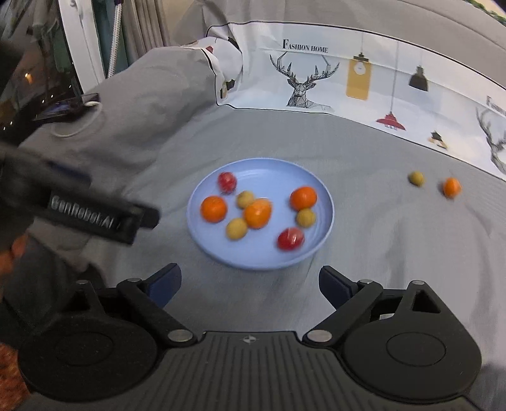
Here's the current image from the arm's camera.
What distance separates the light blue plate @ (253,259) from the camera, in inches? Roughly 11.3 in.
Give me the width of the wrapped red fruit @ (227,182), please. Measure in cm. Around 2.9 cm across.
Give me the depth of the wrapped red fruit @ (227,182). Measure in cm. It's 35.0 cm away.
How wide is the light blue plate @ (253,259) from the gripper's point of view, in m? Looks like 0.200 m.
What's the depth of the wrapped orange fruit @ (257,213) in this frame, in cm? The depth is 29.9 cm.
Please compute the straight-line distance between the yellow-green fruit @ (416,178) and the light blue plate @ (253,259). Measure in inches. Roughly 13.0 in in a straight line.
